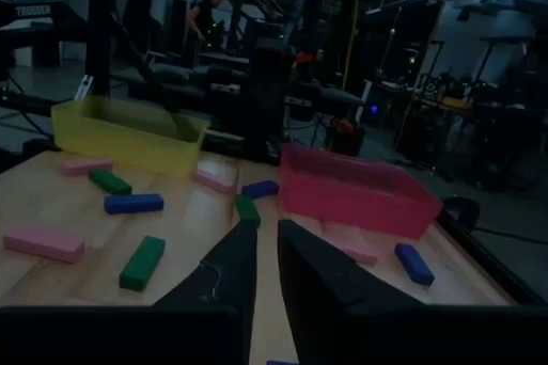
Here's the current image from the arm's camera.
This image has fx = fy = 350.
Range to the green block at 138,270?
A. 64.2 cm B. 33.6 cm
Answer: B
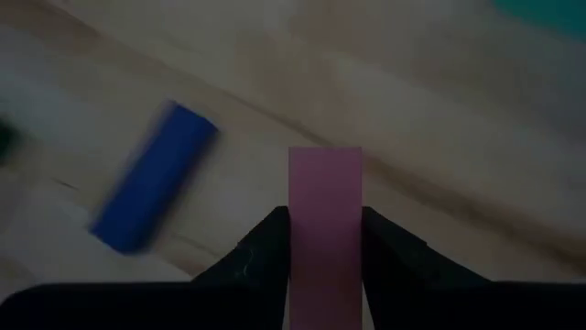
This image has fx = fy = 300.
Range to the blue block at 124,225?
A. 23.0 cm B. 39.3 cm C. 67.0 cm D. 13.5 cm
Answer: D
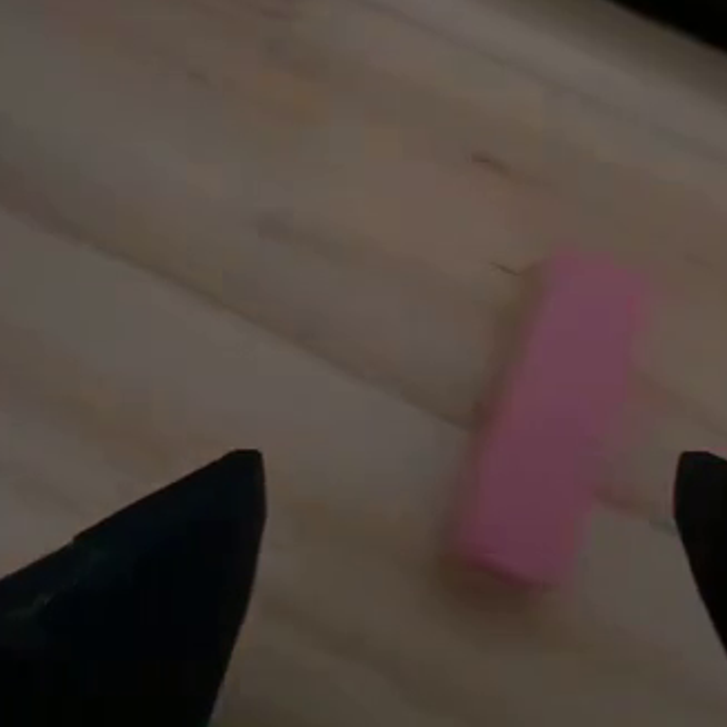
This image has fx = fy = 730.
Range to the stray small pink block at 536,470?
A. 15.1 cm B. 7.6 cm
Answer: A
